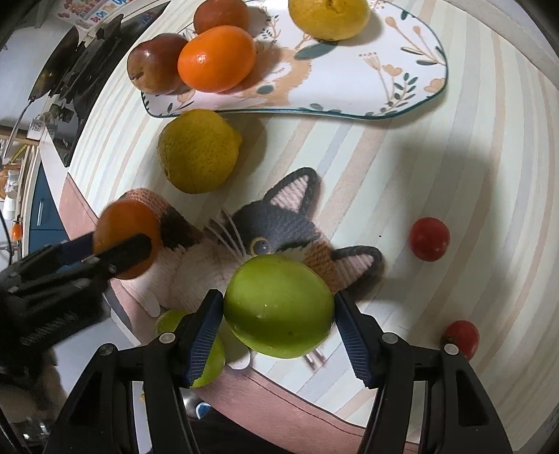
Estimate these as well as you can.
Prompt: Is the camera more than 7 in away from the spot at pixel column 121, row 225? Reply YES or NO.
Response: NO

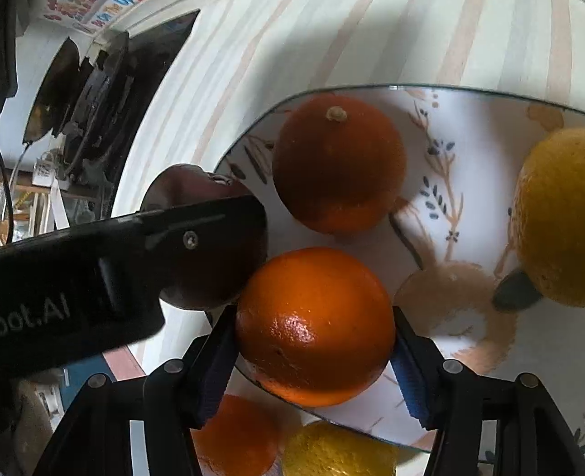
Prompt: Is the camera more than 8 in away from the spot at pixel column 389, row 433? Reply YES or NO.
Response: NO

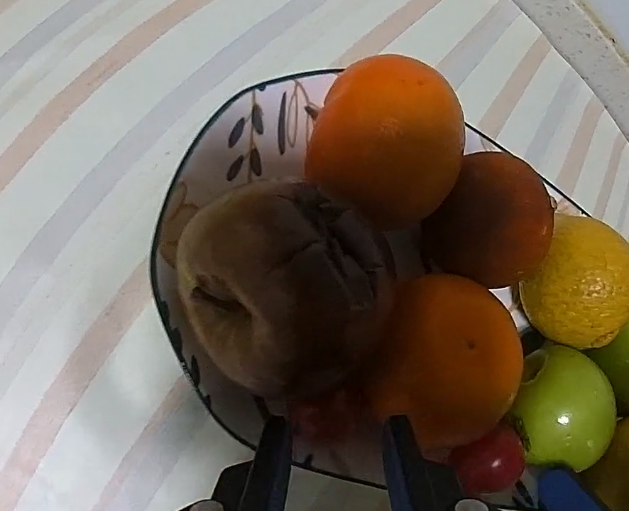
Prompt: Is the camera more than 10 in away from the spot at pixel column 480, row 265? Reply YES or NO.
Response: NO

